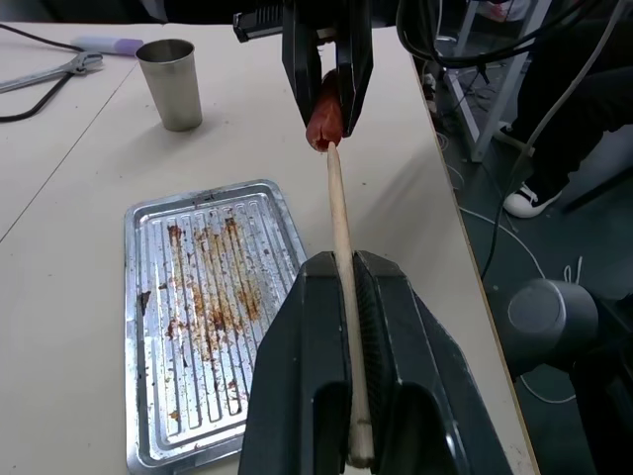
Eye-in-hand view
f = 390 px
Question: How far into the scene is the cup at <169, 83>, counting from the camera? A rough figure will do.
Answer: The camera is 40 cm from the cup at <169, 83>.

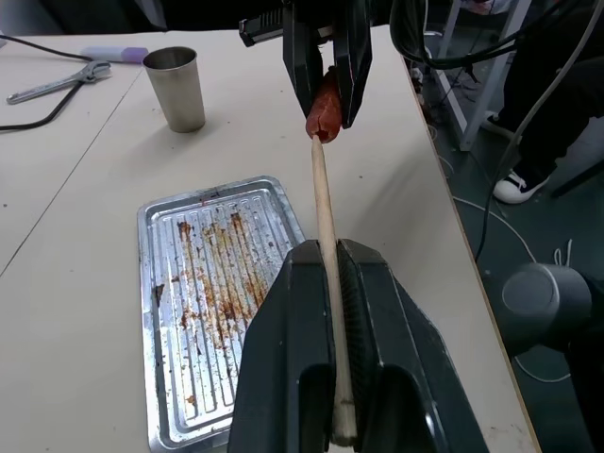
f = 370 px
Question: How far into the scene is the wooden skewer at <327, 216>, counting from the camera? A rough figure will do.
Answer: The camera is 10 cm from the wooden skewer at <327, 216>.

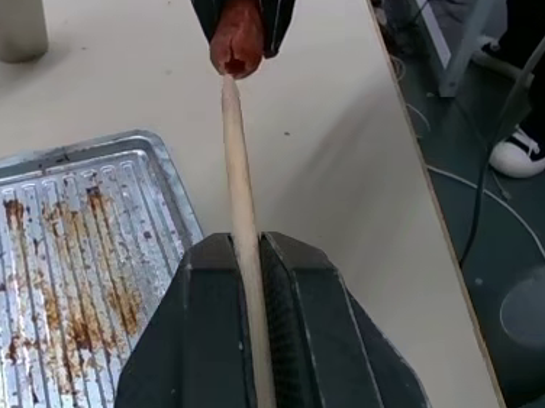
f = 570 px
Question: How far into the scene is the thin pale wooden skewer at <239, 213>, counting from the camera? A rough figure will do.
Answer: The camera is 10 cm from the thin pale wooden skewer at <239, 213>.

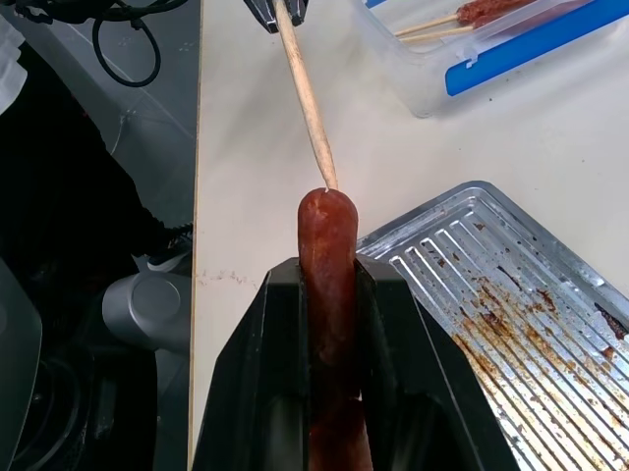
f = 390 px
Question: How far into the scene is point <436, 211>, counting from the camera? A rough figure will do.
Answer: The camera is 26 cm from point <436, 211>.

